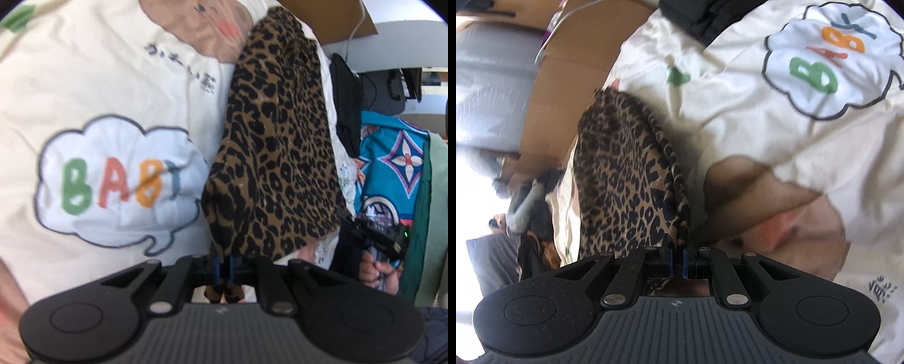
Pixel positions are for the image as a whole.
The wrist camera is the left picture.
Measured from the camera, the surface at (x=176, y=161) is 8 inches away.
The segment joining the surface at (x=258, y=42) and the surface at (x=176, y=161) has a length of 8 inches.
Measured from the camera, the surface at (x=285, y=171) is 11 inches away.
When the surface at (x=259, y=46) and the surface at (x=115, y=119) are compared by distance to the camera, the closer is the surface at (x=115, y=119).
From the lens, the surface at (x=258, y=42) is about 9 inches away.
The photo places the surface at (x=104, y=90) at a depth of 6 inches.
